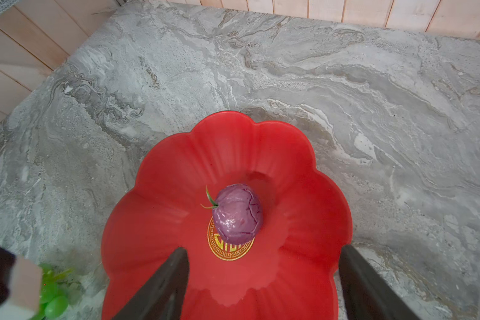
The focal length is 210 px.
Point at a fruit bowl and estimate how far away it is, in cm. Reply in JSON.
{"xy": [264, 283], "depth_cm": 22.1}
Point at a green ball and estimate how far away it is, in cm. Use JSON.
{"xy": [56, 306], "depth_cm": 23.3}
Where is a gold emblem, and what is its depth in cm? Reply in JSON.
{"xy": [226, 251], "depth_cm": 24.2}
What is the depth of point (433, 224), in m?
0.218
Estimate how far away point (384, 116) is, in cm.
28.4
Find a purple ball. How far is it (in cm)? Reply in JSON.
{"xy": [237, 215], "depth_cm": 20.8}
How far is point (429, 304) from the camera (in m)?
0.191
